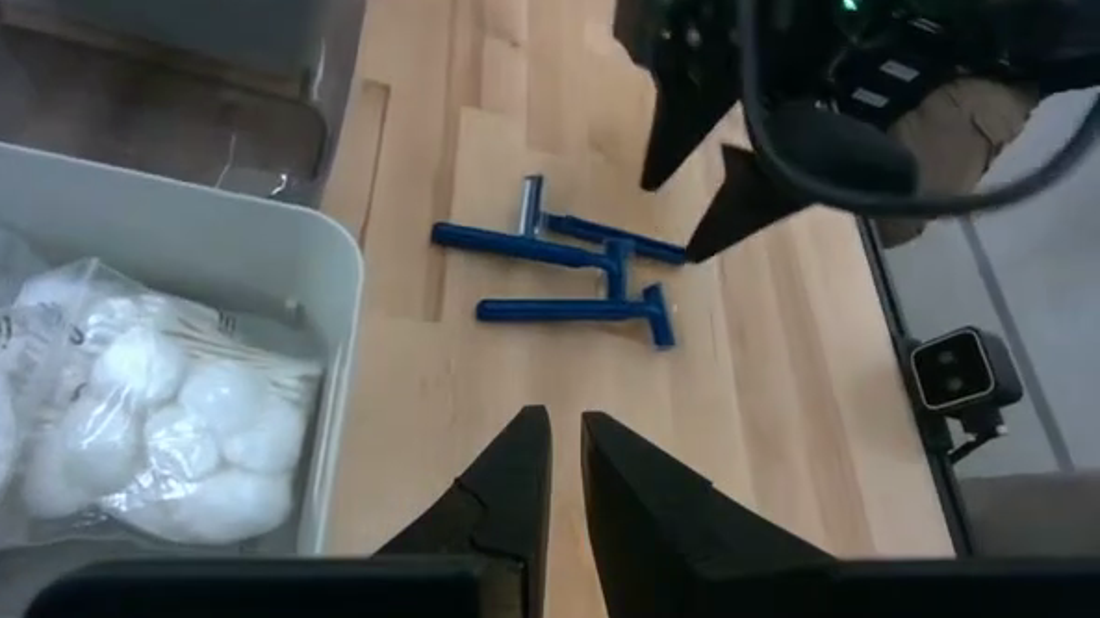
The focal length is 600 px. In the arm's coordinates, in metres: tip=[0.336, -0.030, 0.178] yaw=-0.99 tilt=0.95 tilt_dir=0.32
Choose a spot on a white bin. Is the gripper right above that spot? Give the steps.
White bin: pixel (249, 255)
Going straight down, the gripper lands at: (400, 584)
Offset right in the picture ~ -0.080 m
Offset up in the picture ~ 0.105 m
Picture right, in the arm's axes = (cos(yaw), sin(yaw)) = (cos(-0.99), sin(-0.99)) = (0.549, -0.836)
Picture up, in the arm's axes = (-sin(yaw), cos(yaw)) = (0.836, 0.549)
Move = offset right * picture right + offset up * picture up = -0.080 * (0.549, -0.836) + 0.105 * (0.836, 0.549) = (0.044, 0.125) m
Goal = tip + move = (0.336, -0.030) + (0.044, 0.125) = (0.380, 0.095) m
Distance to move = sqrt(0.044**2 + 0.125**2) = 0.133 m
Lined up (within 0.02 m)? 0.133 >= 0.02, so no
